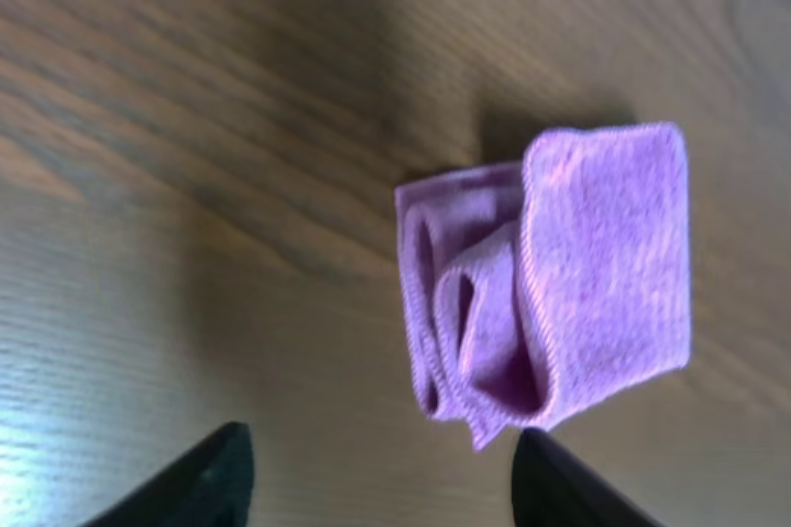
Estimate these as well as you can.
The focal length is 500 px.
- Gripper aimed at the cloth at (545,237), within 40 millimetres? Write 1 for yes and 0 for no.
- 0
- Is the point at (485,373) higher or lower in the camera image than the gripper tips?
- higher
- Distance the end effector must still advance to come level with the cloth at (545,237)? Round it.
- approximately 11 centimetres
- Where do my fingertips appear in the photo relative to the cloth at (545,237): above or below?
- below
